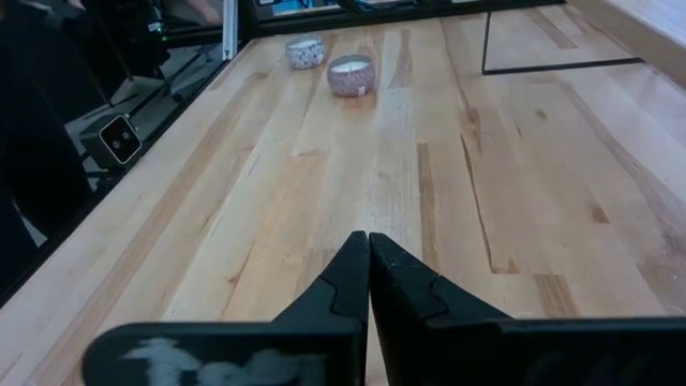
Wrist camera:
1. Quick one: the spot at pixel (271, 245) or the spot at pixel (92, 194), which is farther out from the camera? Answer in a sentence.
From the camera's viewpoint, the farther of the spot at pixel (92, 194) and the spot at pixel (271, 245) is the spot at pixel (92, 194).
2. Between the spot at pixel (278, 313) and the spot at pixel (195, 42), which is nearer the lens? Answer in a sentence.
For the spot at pixel (195, 42) versus the spot at pixel (278, 313), closer to the camera is the spot at pixel (278, 313).
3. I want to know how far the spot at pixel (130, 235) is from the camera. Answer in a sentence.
Measured from the camera, the spot at pixel (130, 235) is 312 mm away.
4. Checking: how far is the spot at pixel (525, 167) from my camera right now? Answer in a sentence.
The distance between the lens and the spot at pixel (525, 167) is 302 mm.
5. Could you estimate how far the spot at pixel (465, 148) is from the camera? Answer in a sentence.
Along the camera's viewing axis, the spot at pixel (465, 148) is 334 mm out.
